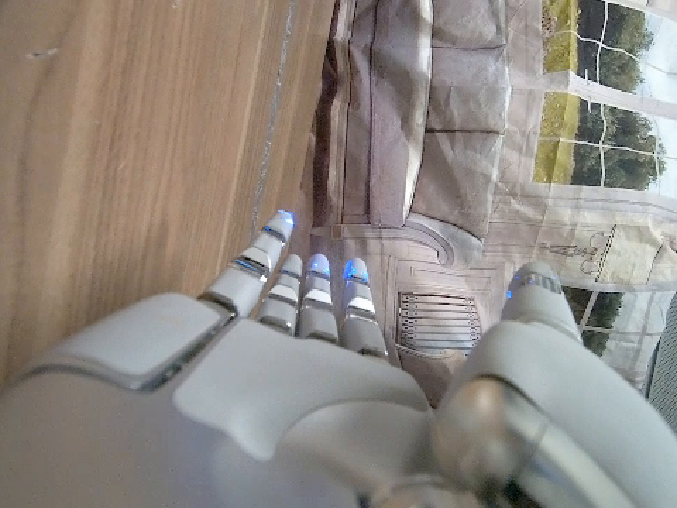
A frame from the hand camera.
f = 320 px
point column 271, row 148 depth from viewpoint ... 40.6cm.
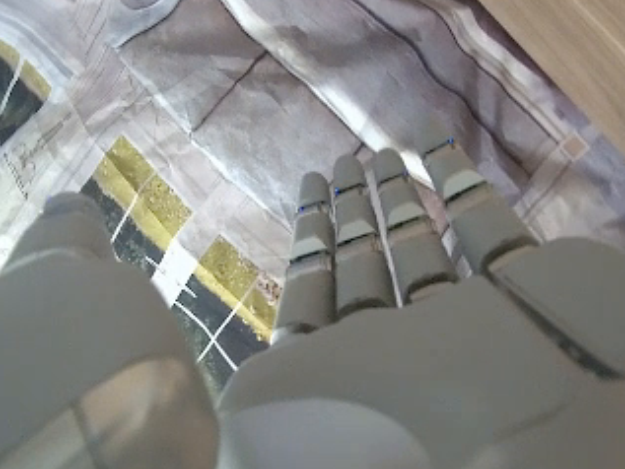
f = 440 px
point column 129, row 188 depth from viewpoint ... 59.1cm.
